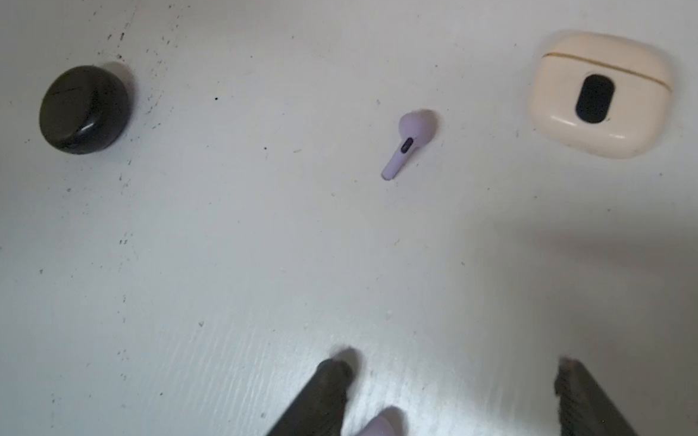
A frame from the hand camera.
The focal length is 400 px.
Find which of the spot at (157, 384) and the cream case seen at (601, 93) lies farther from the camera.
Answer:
That would be the spot at (157, 384).
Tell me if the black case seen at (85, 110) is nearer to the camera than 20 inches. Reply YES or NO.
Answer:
YES.
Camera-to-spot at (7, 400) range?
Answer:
The spot at (7, 400) sits about 10.9 inches away.
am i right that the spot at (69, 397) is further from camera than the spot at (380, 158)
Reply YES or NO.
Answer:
YES.
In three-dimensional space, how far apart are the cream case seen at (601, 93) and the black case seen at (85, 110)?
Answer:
About 10.7 inches apart.
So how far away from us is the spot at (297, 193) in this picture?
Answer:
8.4 inches from the camera.
